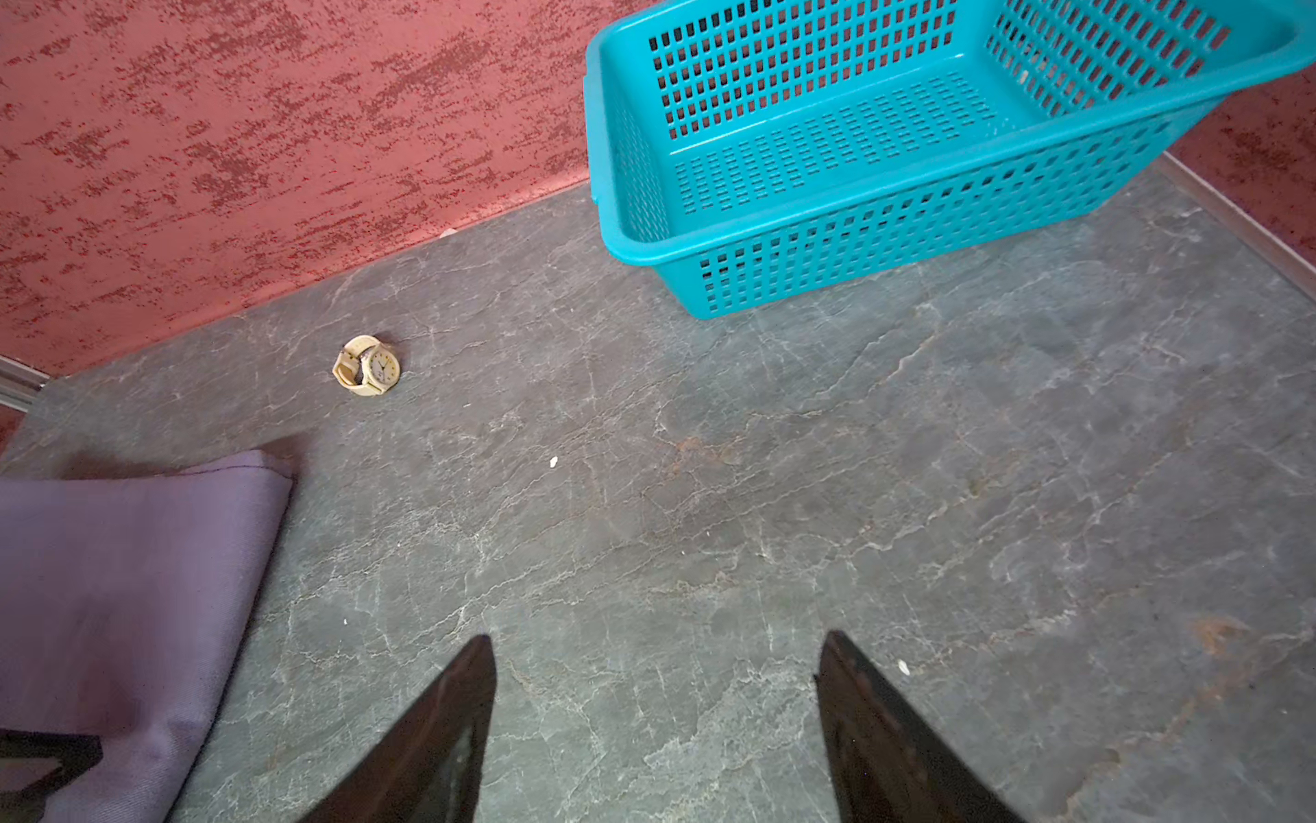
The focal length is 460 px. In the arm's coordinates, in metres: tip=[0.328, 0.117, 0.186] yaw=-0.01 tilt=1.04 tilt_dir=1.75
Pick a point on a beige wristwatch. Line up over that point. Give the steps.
Beige wristwatch: at (367, 365)
Spot straight below the gripper: (746, 685)
Error right in the image: about -0.281 m
Error up in the image: about 0.216 m
Image right, in the arm's axes = (cos(yaw), sin(yaw)) = (cos(-0.01), sin(-0.01)) = (1.000, -0.010)
Image up, in the arm's axes = (-sin(yaw), cos(yaw)) = (0.010, 1.000)
Move = error right * image right + error up * image up = -0.281 * (1.000, -0.010) + 0.216 * (0.010, 1.000) = (-0.279, 0.219) m
Target = tip + move = (0.328, 0.117) + (-0.279, 0.219) = (0.049, 0.336) m
Length of the move = sqrt((-0.279)^2 + 0.219^2) = 0.355 m
Lined up before the move (within 0.02 m)? 0.355 >= 0.02, so no
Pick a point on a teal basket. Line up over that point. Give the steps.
Teal basket: at (890, 242)
Spot straight below the gripper: (746, 685)
Error right in the image: about 0.119 m
Error up in the image: about 0.224 m
Image right, in the arm's axes = (cos(yaw), sin(yaw)) = (cos(-0.01), sin(-0.01)) = (1.000, -0.010)
Image up, in the arm's axes = (-sin(yaw), cos(yaw)) = (0.010, 1.000)
Move = error right * image right + error up * image up = 0.119 * (1.000, -0.010) + 0.224 * (0.010, 1.000) = (0.121, 0.223) m
Target = tip + move = (0.328, 0.117) + (0.121, 0.223) = (0.449, 0.340) m
Length of the move = sqrt(0.121^2 + 0.223^2) = 0.254 m
Lined up before the move (within 0.02 m)? 0.254 >= 0.02, so no
